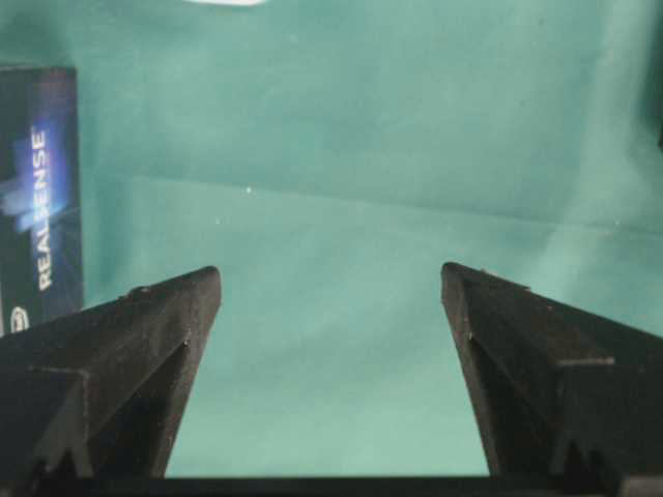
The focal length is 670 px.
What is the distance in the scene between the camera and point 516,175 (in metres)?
0.360

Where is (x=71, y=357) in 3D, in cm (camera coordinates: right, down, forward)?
(-3.7, 1.4, 9.7)

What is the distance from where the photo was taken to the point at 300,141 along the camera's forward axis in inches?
14.49

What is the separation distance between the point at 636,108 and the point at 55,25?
1.014 feet

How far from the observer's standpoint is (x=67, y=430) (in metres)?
0.089

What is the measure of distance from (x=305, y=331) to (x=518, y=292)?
11.09 inches

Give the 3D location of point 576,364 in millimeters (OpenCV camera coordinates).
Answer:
(34, 15, 92)

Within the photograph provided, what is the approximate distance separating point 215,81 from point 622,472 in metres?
0.323

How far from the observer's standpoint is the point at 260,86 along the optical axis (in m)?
0.362

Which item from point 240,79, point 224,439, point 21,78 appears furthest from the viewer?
point 224,439

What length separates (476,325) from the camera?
0.132 metres

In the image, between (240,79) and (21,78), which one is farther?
(240,79)

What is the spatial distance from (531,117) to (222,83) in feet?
0.542

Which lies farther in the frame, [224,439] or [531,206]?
[224,439]

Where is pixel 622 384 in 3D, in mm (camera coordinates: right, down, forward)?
(37, 16, 85)

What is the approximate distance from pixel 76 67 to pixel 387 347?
0.236 m

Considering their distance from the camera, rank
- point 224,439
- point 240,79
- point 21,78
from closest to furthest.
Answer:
point 21,78 < point 240,79 < point 224,439

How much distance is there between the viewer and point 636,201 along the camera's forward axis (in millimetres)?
357

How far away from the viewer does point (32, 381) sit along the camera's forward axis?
88 millimetres

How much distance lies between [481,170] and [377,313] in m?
0.100

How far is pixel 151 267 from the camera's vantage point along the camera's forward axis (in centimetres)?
39.9

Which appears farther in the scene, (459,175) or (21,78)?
(459,175)

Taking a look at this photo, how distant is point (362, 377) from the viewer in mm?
405
